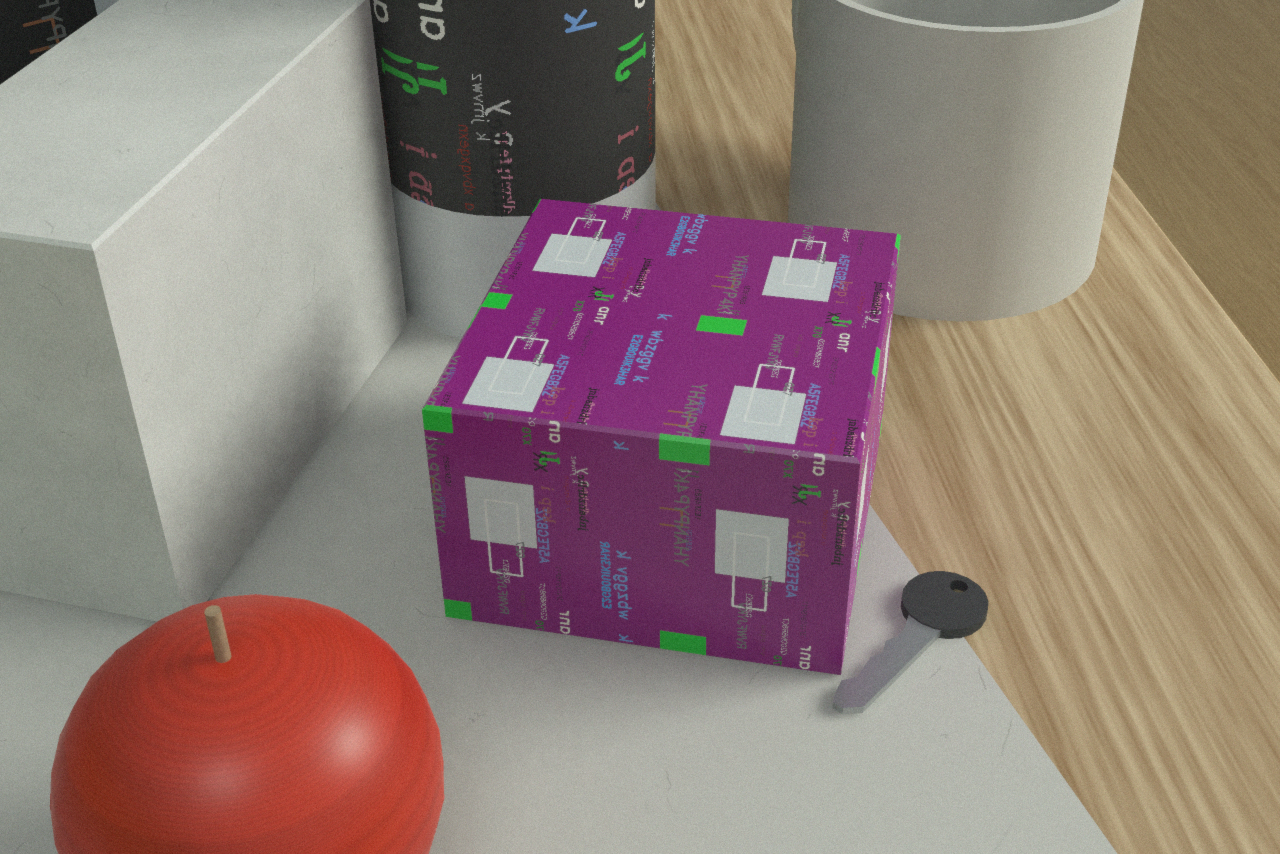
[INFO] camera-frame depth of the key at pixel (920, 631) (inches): 13
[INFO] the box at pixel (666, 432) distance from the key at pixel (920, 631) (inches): 3
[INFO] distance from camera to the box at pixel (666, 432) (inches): 12
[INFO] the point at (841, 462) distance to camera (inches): 12
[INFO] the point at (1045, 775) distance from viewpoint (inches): 12
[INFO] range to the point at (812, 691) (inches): 13
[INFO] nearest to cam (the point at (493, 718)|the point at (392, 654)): point at (392, 654)
